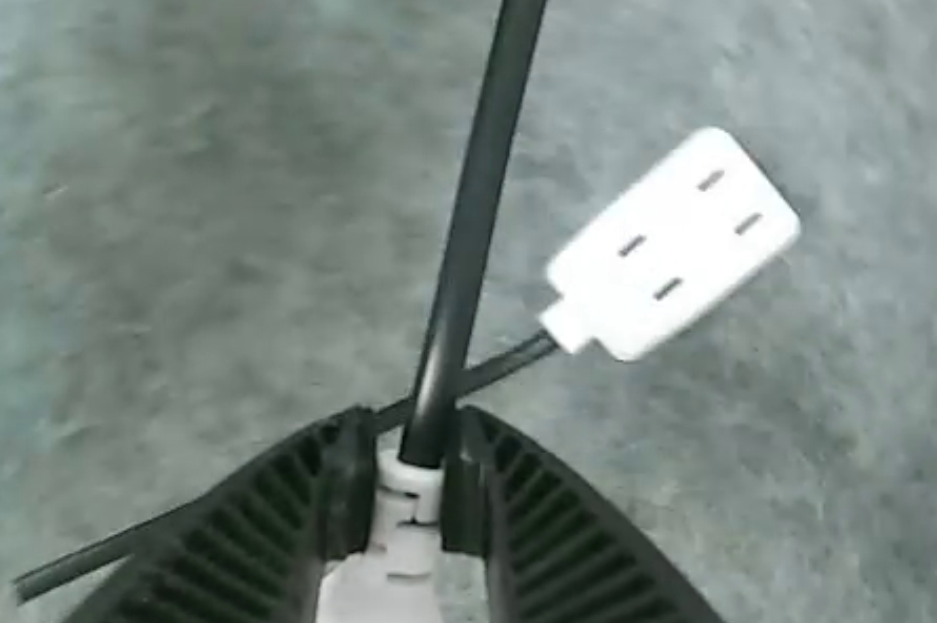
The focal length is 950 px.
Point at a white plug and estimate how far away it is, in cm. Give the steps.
Pixel: (704, 219)
Endpoints: (558, 343), (762, 173)
Span in pixels = √((762 - 558)² + (343 - 173)²) = 266 px
Real span ≈ 5.8 cm
Distance from the camera = focal length · real span / span in pixels = 950 · 5.8 / 266 = 20.7 cm
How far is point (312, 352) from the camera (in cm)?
22.0
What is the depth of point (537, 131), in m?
0.222
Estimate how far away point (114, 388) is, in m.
0.219
